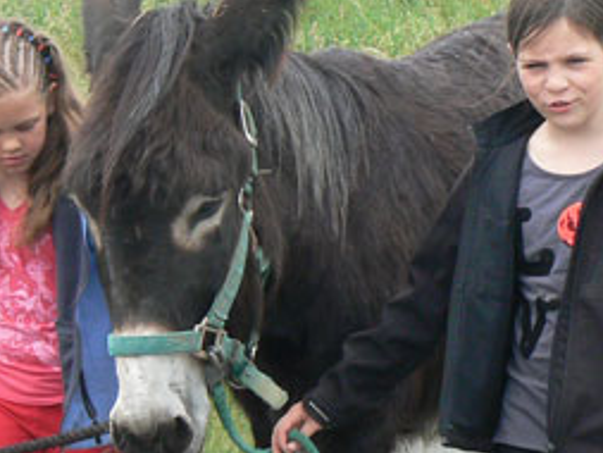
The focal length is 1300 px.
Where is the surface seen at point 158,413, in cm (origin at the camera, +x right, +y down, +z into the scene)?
(-26, 34, 239)

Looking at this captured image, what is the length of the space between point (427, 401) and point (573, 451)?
0.97m

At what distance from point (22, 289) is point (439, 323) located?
982mm

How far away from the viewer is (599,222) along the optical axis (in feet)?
8.07

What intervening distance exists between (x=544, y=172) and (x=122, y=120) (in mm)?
845

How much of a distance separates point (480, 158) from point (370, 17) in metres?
9.74

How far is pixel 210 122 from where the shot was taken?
2538mm

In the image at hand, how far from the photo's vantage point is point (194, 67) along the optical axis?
8.50ft

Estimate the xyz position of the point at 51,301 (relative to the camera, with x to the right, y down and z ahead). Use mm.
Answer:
(-577, 174, 3082)

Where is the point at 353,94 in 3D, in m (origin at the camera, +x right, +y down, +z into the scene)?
(0.13, -0.33, 3.19)

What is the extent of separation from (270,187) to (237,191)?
0.22 meters

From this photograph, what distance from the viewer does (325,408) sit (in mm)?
2801

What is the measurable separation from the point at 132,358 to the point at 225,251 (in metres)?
0.27

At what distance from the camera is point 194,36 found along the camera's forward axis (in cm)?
261

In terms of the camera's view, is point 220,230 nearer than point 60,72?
Yes

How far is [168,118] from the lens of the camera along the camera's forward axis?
2.49 metres

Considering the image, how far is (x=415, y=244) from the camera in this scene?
315 cm

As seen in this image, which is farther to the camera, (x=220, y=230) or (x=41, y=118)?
(x=41, y=118)

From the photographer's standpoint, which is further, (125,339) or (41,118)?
(41,118)

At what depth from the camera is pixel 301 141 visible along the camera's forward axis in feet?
9.35

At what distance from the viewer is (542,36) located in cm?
249
